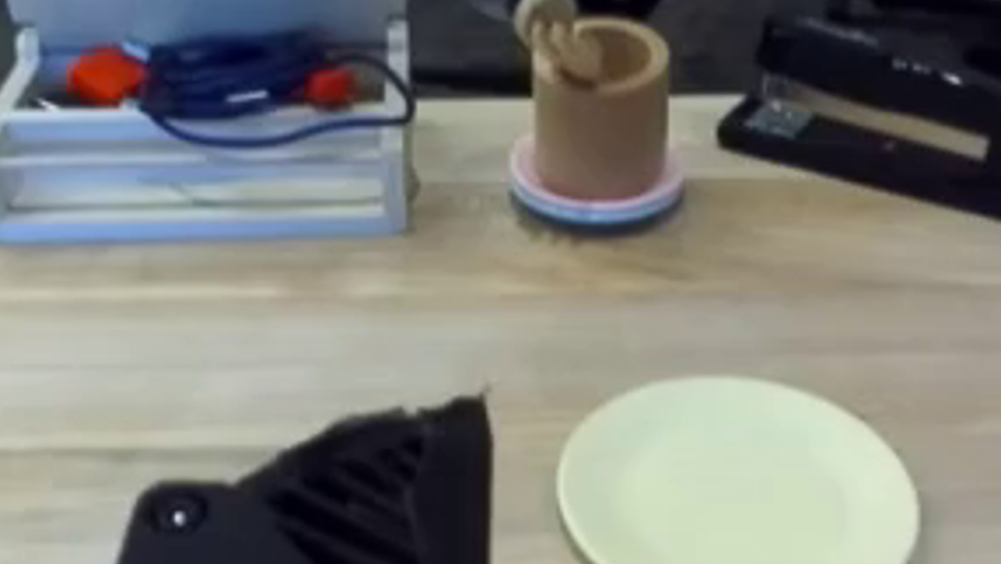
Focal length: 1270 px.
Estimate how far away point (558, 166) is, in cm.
55.3
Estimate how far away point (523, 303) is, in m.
0.515
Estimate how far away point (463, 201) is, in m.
0.582
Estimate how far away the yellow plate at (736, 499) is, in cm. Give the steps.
Actual span ≈ 11.4 cm
Opposite edges: (561, 504), (915, 504)
Apparent span = 915 − 561 = 354 px
Distance = focal length × actual span ÷ apparent span = 1270 × 11.4 ÷ 354 = 40.9 cm
